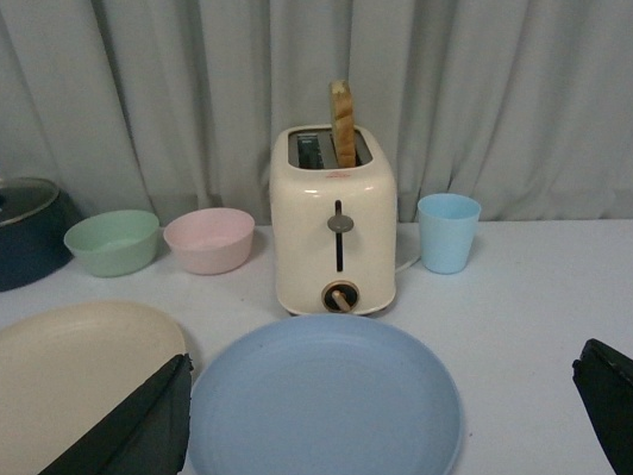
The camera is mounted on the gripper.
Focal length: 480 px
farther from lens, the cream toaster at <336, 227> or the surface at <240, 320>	the surface at <240, 320>
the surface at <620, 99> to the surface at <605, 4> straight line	127 millimetres
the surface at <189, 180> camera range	692 millimetres
